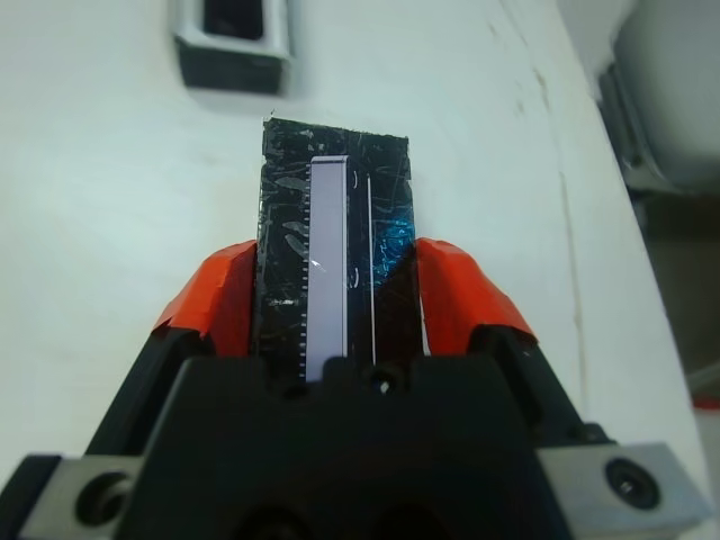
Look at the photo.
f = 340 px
Looking at this photo, what's the depth of the spot at pixel column 227, row 165? No need to be exact. Spell it out.
=> Fifteen centimetres
Find the depth of the lid seen at column 332, row 179. No need to be exact. Spell it out.
=> Twelve centimetres
Compute the depth of the spot at pixel column 582, row 191 in camera coordinates. No need to be exact. Spell it out.
=> Nineteen centimetres
How far from the lid seen at column 332, row 179 is the spot at pixel column 227, row 165? No need to be exact. Spell it out.
=> Six centimetres
Which sits closer to the camera, the spot at pixel column 28, row 37 or the spot at pixel column 682, row 23, in this frame?
=> The spot at pixel column 28, row 37
